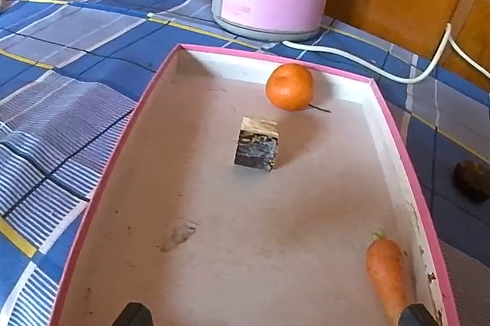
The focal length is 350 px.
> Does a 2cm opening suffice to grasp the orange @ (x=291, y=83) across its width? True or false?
False
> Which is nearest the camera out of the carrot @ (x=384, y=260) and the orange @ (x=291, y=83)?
I'd say the carrot.
